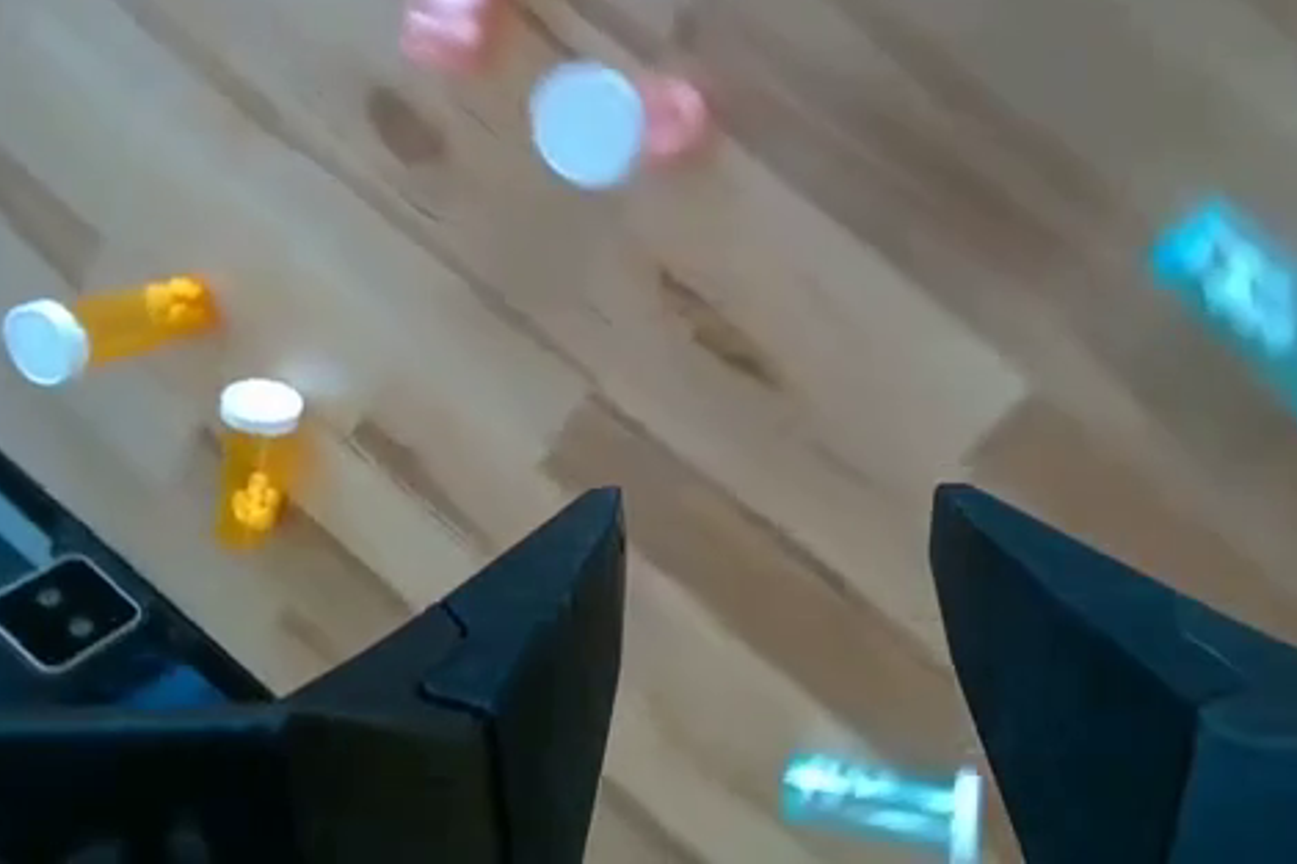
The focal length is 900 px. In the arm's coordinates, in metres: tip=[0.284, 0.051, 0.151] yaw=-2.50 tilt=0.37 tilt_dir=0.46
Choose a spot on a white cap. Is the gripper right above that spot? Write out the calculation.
White cap: at (42, 329)
Where the gripper would land: (950, 279)
Gap right in the picture ≈ -0.266 m
Gap up in the picture ≈ -0.020 m
Picture right, in the arm's axes = (cos(yaw), sin(yaw)) = (cos(-2.50), sin(-2.50)) = (-0.801, -0.598)
Picture up, in the arm's axes = (-sin(yaw), cos(yaw)) = (0.598, -0.801)
Move = gap right × picture right + gap up × picture up = -0.266 × (-0.801, -0.598) + (-0.020) × (0.598, -0.801) = (0.201, 0.175) m
Goal = tip + move = (0.284, 0.051) + (0.201, 0.175) = (0.485, 0.226) m
Length of the move = √(0.201² + 0.175²) = 0.267 m
Lined up (within 0.02 m)? 0.267 ≥ 0.02, so no
